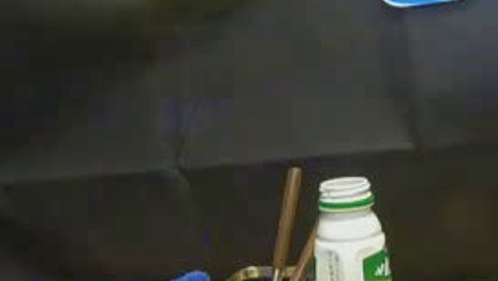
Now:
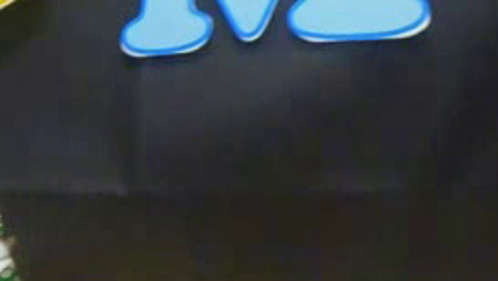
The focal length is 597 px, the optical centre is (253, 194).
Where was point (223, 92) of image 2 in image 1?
out of view
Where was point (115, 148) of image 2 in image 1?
[392, 105]
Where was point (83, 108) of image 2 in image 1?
[340, 66]
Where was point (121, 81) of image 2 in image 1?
[384, 33]
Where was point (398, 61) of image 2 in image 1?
out of view
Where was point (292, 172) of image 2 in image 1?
out of view
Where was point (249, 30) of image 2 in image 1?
out of view
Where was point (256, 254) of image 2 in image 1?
out of view
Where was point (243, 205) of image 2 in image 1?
out of view
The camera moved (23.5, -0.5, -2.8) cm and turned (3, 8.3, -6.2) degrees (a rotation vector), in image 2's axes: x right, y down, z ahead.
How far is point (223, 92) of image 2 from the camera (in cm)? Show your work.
Match in image 1: out of view, so can't triangulate
Depth by eye ≈ 66.4 cm
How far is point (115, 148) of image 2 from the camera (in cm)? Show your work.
Match in image 1: (392, 105)
Lens distortion: too large to triangulate
Depth by eye ≈ 70.2 cm
